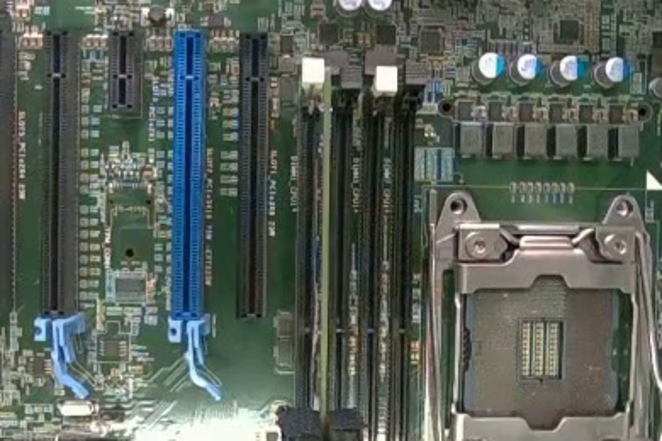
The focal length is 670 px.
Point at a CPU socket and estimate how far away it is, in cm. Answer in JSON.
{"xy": [545, 387], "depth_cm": 22.0}
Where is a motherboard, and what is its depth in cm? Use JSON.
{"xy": [206, 180], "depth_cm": 21.8}
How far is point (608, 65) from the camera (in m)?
0.21
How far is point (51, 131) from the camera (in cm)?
20.8
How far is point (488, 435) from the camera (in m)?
0.22
